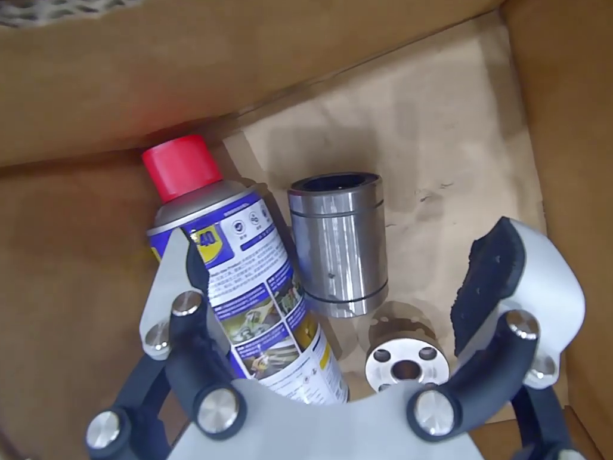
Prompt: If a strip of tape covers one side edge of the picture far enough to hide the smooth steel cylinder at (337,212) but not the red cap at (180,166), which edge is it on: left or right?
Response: right

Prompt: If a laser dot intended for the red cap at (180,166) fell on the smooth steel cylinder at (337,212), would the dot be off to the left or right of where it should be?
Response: right

